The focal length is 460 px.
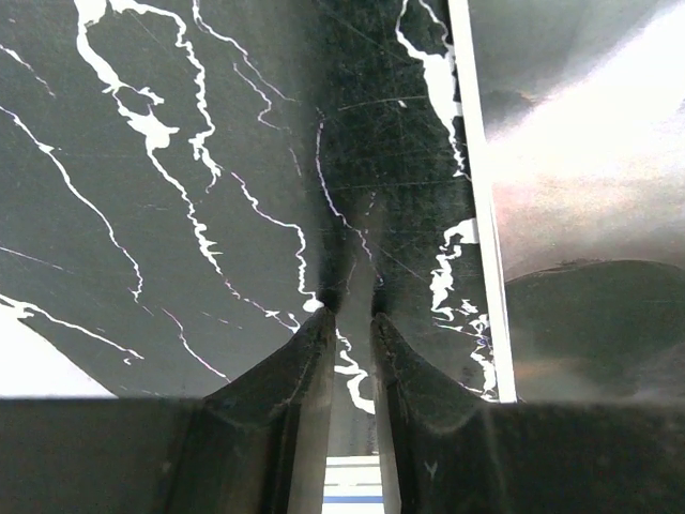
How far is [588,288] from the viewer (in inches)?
4.91

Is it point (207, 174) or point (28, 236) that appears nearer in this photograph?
point (207, 174)

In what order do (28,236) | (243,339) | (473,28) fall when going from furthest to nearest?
(243,339) > (28,236) > (473,28)

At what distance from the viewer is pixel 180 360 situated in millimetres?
178

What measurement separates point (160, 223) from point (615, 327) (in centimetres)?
13.5

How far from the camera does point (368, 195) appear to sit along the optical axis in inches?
4.42

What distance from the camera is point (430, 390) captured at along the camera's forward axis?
82 mm

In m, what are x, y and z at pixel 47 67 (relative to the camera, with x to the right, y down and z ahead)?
(-0.061, -0.039, 0.098)

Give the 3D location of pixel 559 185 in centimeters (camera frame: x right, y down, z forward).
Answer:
(4.9, -1.6, 10.3)

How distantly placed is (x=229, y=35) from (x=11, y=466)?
8.1 centimetres

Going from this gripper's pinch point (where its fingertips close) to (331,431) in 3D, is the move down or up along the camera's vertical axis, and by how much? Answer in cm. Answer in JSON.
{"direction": "down", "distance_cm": 6.1}

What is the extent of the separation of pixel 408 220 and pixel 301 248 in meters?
0.03

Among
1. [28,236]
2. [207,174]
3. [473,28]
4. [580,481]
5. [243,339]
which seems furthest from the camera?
[243,339]

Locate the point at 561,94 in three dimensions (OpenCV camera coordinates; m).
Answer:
(0.043, -0.031, 0.088)

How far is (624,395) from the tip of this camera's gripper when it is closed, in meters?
0.10

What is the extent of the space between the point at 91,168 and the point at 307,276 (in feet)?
0.20

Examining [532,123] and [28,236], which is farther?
[28,236]

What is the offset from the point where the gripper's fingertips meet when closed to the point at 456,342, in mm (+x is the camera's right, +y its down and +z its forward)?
(35, 9, 2)

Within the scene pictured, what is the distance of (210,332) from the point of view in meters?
0.16

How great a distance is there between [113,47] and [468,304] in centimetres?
10.9

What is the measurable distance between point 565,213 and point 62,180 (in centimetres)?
12.5

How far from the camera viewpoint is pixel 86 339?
17.4 cm

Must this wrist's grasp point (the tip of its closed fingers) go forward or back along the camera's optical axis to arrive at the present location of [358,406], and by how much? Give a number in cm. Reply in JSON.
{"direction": "forward", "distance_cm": 4.2}

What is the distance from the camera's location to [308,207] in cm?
11.7

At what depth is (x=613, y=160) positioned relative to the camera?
0.10 meters

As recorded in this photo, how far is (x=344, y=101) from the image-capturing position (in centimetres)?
9.6

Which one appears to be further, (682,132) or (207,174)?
(207,174)
